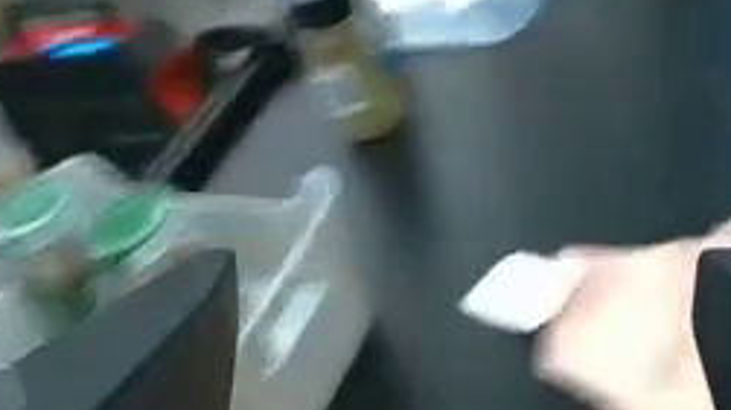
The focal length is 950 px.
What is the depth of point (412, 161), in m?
0.564
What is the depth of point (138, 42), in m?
1.987
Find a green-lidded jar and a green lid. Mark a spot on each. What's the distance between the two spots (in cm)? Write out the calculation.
Green-lidded jar: at (30, 231), depth ≈ 43.1 cm
Green lid: at (132, 219), depth ≈ 40.6 cm
Difference in the image plane ≈ 5.4 cm
Depth difference = 43.1 - 40.6 = 2.5 cm
Total distance = √(difference in the image plane² + depth difference²) = √(5.4² + 2.5²) = 6.0 cm
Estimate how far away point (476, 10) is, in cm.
63.8
